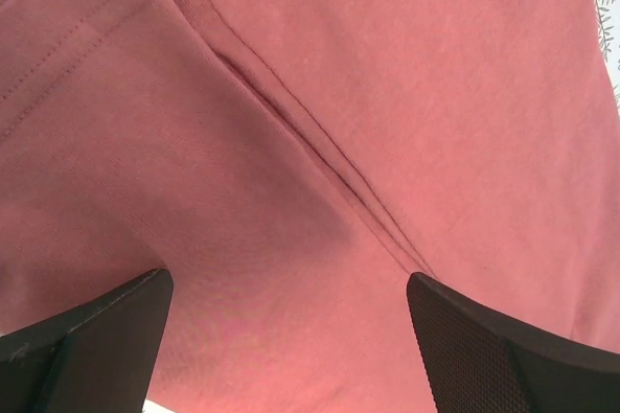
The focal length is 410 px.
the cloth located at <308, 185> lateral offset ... right: 0.3 in
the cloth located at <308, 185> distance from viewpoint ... 6.4 in
